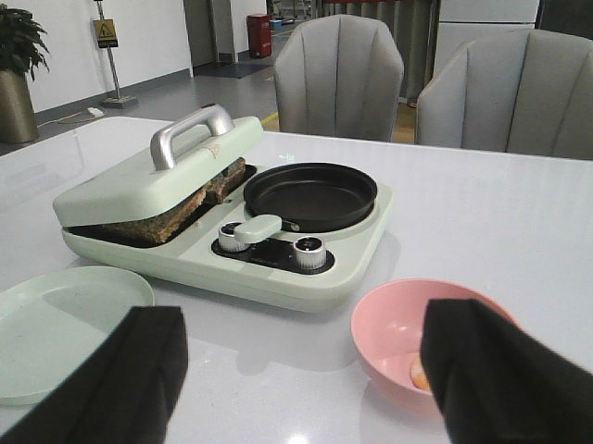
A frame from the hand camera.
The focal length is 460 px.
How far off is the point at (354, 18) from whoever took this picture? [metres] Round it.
1.78
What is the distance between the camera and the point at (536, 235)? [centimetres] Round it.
59
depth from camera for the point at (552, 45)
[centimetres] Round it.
118
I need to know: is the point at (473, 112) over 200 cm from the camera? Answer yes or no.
no
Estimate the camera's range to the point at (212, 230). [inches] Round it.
20
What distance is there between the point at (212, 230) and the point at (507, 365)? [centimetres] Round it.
45
